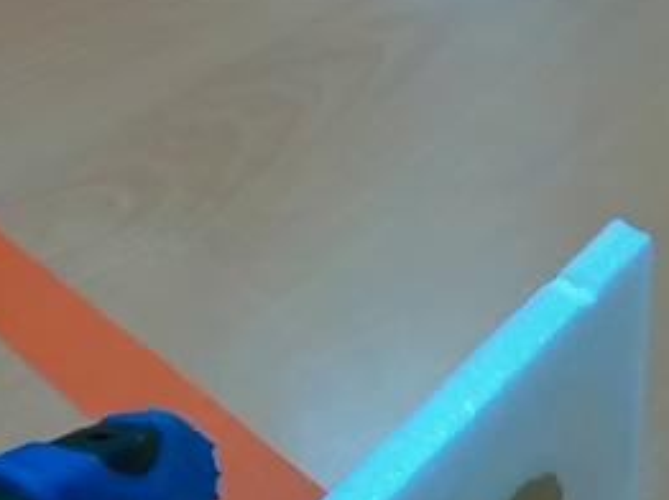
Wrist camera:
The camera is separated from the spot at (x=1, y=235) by 26.2 cm.
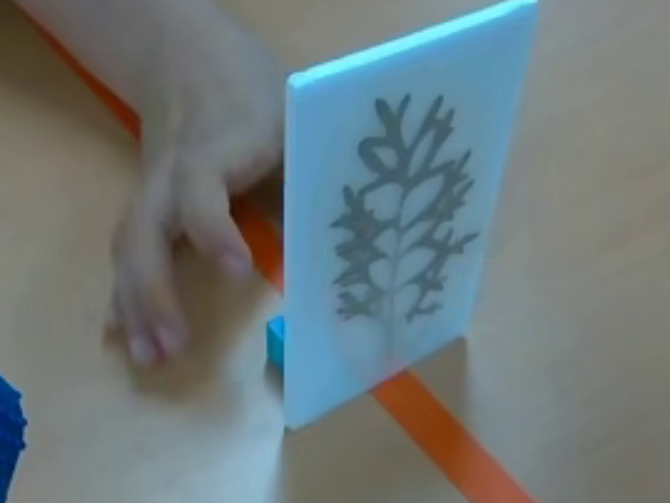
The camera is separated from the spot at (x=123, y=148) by 47.7 cm.
